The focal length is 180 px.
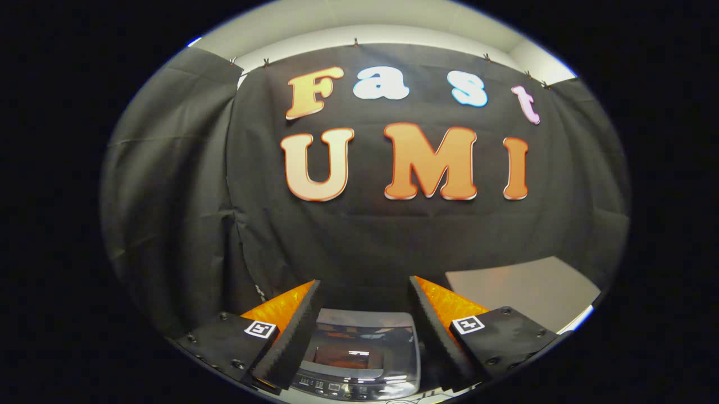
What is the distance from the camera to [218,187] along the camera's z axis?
2.059ft

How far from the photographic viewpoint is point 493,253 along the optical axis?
0.659 metres

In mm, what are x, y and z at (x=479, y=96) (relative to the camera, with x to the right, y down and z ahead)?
(529, -574, 546)

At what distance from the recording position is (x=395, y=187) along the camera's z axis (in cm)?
67.9

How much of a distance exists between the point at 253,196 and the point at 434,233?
842mm

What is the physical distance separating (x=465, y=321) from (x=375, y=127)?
0.717 meters

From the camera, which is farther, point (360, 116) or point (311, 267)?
point (311, 267)

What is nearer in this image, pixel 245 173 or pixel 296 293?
pixel 296 293

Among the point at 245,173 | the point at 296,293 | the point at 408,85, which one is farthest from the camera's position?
the point at 245,173

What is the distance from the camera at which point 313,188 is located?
0.730m

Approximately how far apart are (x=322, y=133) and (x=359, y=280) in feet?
2.527

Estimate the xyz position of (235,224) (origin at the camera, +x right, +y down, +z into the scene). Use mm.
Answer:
(-622, 111, 703)

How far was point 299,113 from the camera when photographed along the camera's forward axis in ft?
2.224

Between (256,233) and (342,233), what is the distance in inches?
17.39

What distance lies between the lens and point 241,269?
2.339ft

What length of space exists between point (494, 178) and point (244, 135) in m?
1.190

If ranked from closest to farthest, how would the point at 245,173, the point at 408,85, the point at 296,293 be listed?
the point at 296,293 → the point at 408,85 → the point at 245,173

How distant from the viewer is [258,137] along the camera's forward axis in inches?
27.99

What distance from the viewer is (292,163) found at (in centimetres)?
72.4

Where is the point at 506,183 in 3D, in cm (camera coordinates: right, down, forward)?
(61.4, -10.4, 59.9)

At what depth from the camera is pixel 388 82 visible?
60.6 centimetres

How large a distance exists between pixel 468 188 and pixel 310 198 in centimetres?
64.8

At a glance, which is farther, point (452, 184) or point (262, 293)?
point (262, 293)
